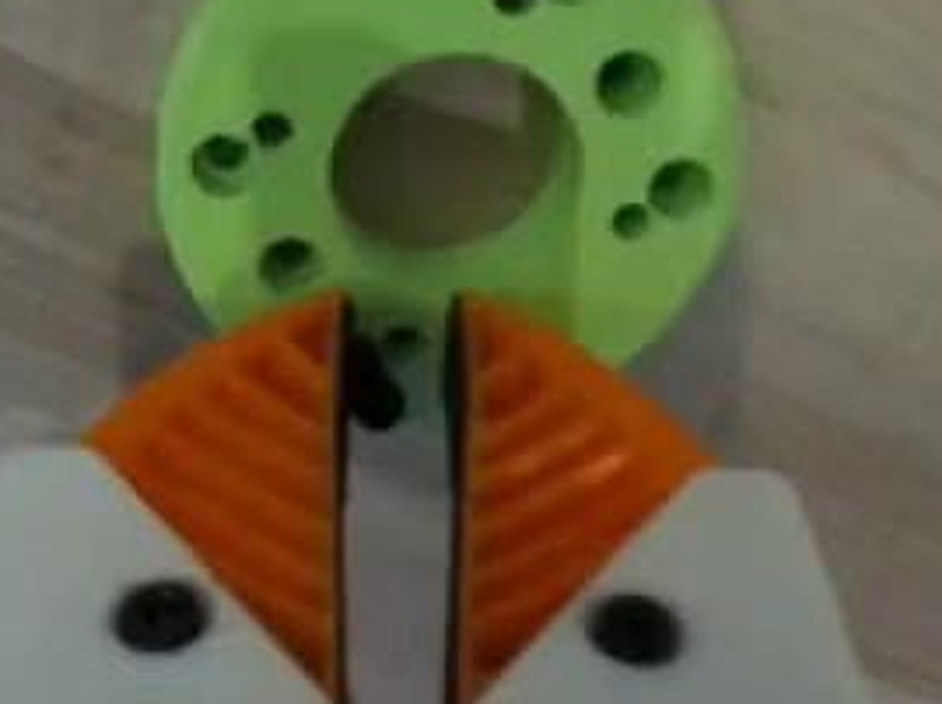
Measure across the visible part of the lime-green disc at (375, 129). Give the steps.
Actual size ≈ 8.9 cm
Endpoints: (159, 129), (737, 129)
Size in the image = 737 − 159 = 578 px
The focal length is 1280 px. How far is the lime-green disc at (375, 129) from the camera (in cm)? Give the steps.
Distance from the camera = focal length × actual size ÷ size in the image = 1280 × 8.9 ÷ 578 = 19.7 cm
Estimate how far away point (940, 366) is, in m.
0.24
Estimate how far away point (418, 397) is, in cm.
21.2
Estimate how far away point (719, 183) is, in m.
0.21
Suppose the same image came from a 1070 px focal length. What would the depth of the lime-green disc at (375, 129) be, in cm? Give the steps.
Distance from the camera = focal length × actual size ÷ size in the image = 1070 × 8.9 ÷ 578 = 16.5 cm
